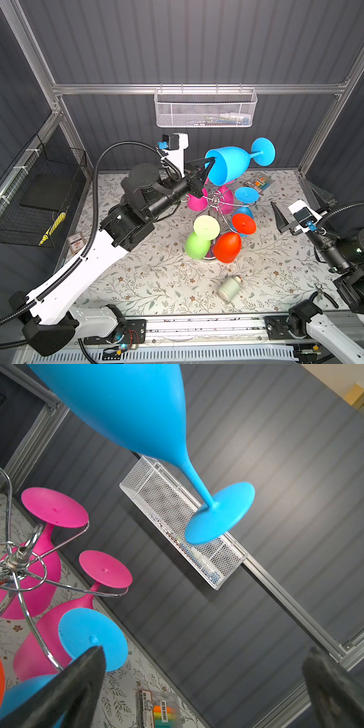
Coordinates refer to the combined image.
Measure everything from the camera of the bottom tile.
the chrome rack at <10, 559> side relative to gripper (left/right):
left
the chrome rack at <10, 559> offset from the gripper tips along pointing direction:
10.9 cm
